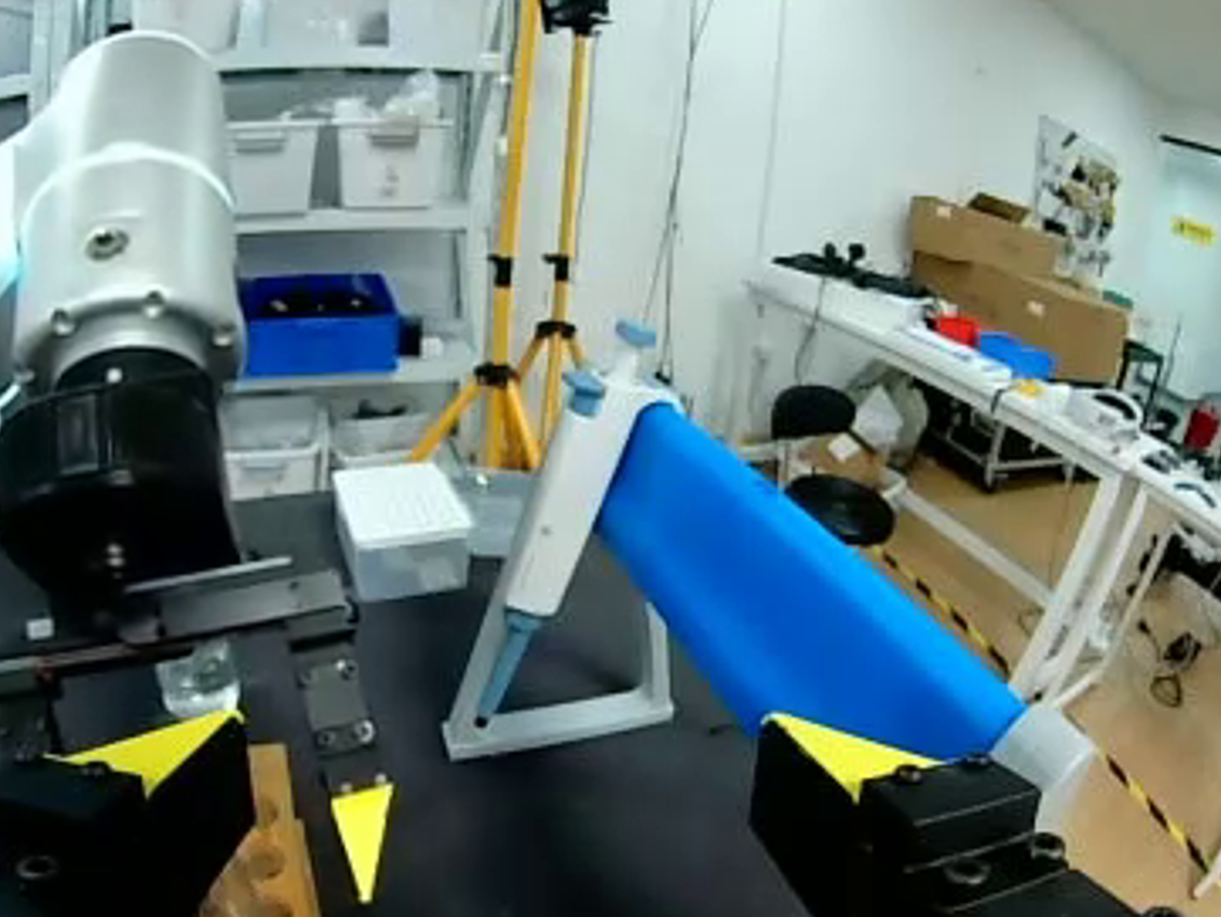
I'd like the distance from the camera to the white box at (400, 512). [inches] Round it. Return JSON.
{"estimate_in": 24}
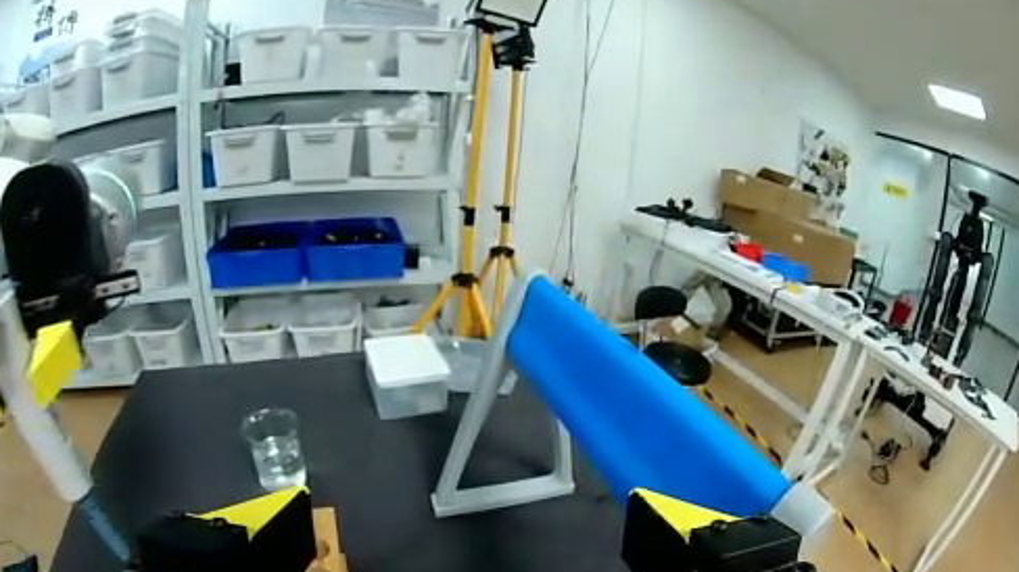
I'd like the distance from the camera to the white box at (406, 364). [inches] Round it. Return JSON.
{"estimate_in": 24}
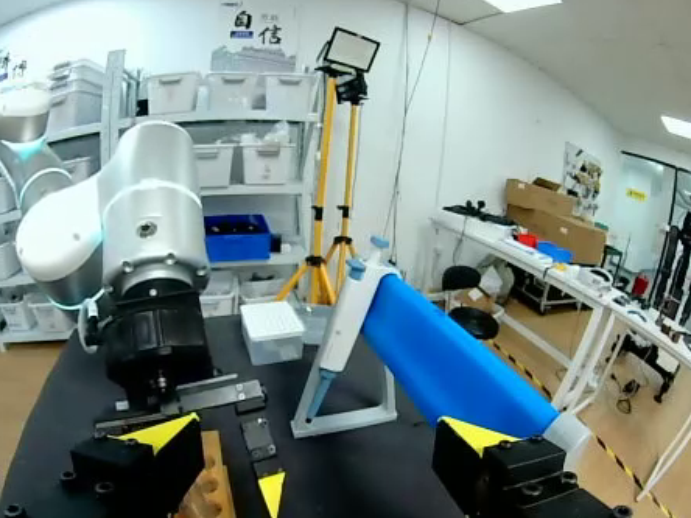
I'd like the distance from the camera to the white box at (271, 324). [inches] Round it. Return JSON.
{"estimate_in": 24}
